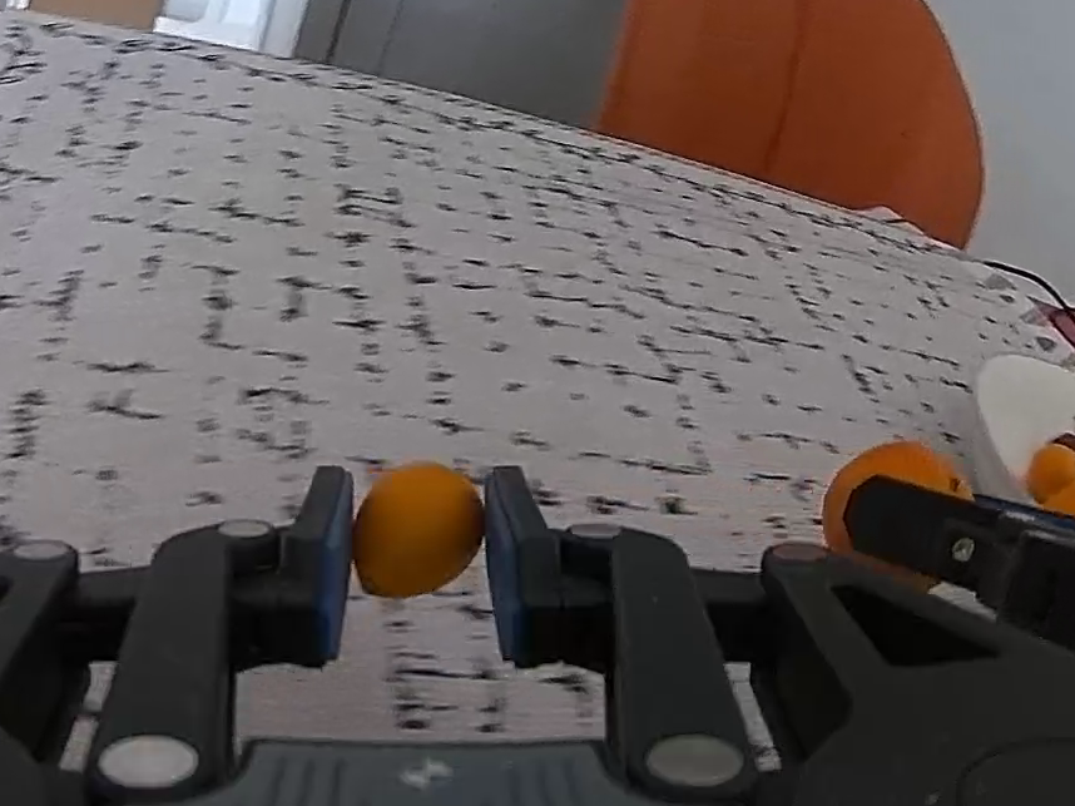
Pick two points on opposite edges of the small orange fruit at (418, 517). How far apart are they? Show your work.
Physical size: about 1.9 cm
Opposite edges: (418, 464), (418, 596)
Apparent size = 596 - 464 = 132 px
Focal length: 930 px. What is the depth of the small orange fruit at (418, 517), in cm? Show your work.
Depth = focal length * physical size / apparent size = 930 * 1.9 / 132 = 13.4 cm
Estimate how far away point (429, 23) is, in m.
1.687
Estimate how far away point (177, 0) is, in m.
1.578
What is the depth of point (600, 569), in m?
0.100
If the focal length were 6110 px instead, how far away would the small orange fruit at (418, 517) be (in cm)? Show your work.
Depth = focal length * physical size / apparent size = 6110 * 1.9 / 132 = 87.9 cm
